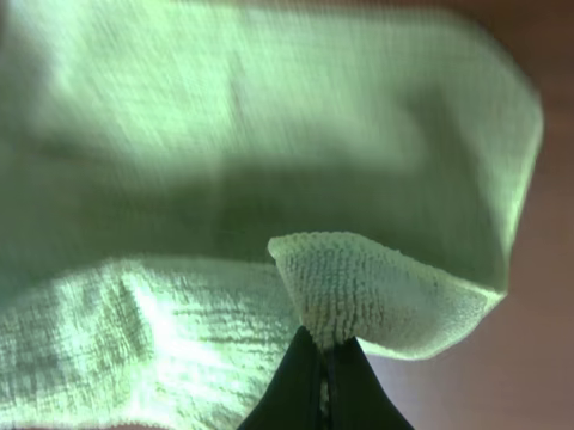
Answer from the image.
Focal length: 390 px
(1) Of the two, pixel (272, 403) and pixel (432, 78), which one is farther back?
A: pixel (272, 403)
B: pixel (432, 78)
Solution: B: pixel (432, 78)
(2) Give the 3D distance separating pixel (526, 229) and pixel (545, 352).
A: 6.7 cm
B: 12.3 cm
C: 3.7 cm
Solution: A: 6.7 cm
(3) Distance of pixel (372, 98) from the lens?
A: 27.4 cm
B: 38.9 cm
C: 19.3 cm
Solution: C: 19.3 cm
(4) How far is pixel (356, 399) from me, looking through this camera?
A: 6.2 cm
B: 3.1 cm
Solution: A: 6.2 cm
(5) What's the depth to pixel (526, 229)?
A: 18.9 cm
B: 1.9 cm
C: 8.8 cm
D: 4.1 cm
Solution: A: 18.9 cm
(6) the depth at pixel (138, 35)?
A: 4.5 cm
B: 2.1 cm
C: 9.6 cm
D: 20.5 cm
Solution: D: 20.5 cm
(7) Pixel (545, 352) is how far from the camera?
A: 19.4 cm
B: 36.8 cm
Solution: A: 19.4 cm
